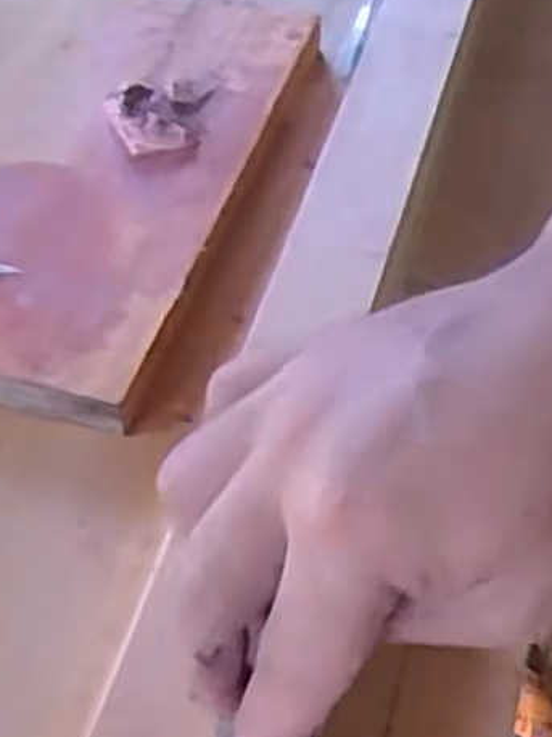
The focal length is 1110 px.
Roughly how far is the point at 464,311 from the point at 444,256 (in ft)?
1.271

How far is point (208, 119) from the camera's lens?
1.834 ft

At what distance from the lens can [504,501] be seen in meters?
0.239

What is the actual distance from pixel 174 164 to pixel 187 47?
8.5 cm

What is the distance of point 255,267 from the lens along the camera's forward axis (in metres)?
0.532

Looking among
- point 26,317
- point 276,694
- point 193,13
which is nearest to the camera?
point 276,694

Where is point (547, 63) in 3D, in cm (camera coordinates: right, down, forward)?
(16.7, -18.7, 69.5)

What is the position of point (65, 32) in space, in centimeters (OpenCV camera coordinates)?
(-11.2, -17.8, 59.9)

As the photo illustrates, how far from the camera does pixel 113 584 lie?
433 millimetres

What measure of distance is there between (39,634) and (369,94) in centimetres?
31.9

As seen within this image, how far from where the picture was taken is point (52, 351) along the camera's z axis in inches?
18.67

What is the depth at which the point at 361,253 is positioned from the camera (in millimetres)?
522

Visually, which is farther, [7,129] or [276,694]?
[7,129]

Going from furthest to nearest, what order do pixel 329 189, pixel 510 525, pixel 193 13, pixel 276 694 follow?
pixel 193 13 → pixel 329 189 → pixel 276 694 → pixel 510 525

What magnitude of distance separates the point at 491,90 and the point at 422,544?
1.652 feet

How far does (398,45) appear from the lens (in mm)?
604

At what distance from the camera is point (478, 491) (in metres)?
0.239

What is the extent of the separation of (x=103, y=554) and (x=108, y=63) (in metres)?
0.271

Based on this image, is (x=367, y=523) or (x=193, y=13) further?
(x=193, y=13)

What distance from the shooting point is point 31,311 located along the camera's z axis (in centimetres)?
48.5

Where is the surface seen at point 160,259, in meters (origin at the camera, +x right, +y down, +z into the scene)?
(-0.052, -0.049, 0.505)

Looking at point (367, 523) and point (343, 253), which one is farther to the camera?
point (343, 253)

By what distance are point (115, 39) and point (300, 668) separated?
0.422 meters
